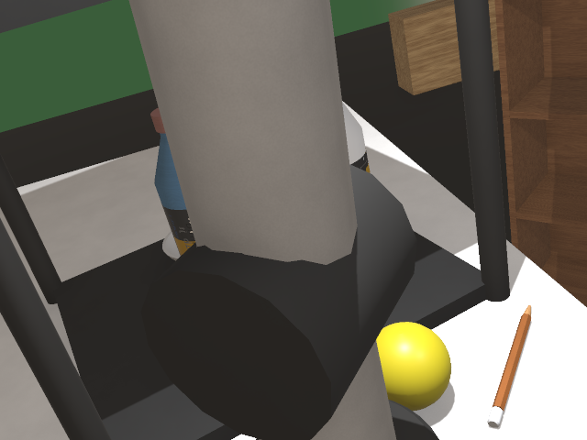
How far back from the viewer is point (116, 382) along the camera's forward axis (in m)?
0.49

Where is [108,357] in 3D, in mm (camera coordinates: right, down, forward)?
(-150, 112, 524)

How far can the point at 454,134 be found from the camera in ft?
9.46

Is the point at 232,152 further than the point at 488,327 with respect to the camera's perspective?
No

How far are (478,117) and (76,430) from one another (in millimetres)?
317

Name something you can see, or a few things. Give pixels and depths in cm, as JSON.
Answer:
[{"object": "pencil", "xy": [509, 369], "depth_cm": 42.7}, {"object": "ball", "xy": [414, 364], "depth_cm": 39.3}]

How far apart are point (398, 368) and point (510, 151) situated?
1295mm

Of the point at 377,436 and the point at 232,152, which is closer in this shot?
the point at 232,152

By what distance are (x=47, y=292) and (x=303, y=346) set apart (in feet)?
1.56

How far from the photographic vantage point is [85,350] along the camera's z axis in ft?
1.77

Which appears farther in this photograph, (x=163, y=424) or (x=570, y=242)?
(x=570, y=242)

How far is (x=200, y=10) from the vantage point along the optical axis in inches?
7.86

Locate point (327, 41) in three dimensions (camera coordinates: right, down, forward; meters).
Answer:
(0.012, -0.063, 0.228)

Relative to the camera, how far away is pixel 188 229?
498 millimetres

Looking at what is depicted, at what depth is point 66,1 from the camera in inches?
11.80

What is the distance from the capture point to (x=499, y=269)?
19.12 inches

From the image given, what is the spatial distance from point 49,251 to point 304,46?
2.032 ft

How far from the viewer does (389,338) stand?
40.6 centimetres
